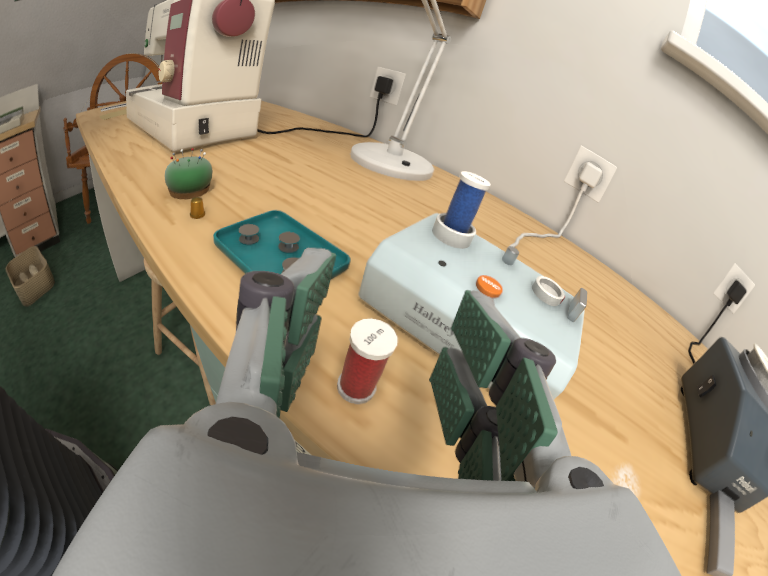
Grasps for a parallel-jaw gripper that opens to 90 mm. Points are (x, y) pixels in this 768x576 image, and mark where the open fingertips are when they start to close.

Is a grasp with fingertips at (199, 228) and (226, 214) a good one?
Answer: No

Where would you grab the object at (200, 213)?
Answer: [[185, 219], [212, 206]]

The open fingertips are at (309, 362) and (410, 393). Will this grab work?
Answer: Yes

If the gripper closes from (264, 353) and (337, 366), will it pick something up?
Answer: No

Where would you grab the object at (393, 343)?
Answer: [[326, 353], [400, 380]]

